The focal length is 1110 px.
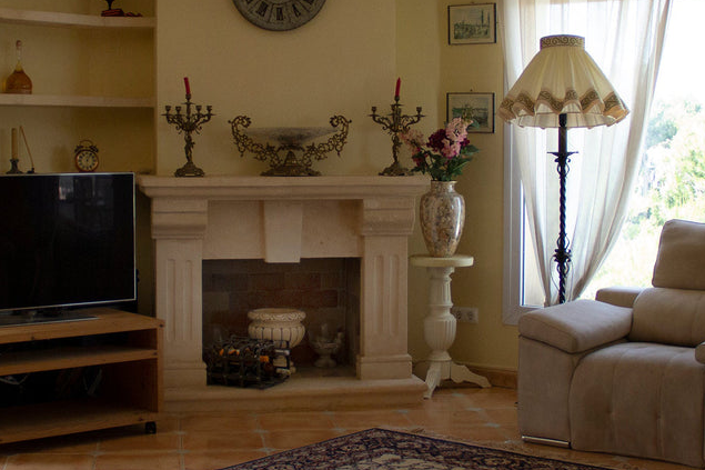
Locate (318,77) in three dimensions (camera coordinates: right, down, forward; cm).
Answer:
(-18, -82, 577)

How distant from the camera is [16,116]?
18.2 ft

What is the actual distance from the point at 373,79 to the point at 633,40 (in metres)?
1.34

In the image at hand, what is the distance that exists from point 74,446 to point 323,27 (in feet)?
8.03

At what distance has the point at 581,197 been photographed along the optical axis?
19.2 feet

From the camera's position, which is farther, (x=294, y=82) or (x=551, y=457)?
(x=294, y=82)

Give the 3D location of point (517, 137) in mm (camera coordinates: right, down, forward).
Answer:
(889, -527, 6024)

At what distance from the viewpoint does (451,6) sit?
20.2 ft

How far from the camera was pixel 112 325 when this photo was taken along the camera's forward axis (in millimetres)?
4955

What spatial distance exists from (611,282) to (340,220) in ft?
4.84

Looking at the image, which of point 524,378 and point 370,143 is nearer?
point 524,378

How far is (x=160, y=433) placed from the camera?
5.03m

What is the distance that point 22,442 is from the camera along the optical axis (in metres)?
4.87

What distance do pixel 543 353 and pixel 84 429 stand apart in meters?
1.98

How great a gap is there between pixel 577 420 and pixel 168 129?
7.95ft

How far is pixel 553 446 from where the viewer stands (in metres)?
4.76

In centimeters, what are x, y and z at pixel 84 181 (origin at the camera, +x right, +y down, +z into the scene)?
(-124, -25, 511)

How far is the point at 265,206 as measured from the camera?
222 inches

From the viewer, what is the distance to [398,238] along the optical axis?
5.74 m

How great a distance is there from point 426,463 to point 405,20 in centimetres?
267
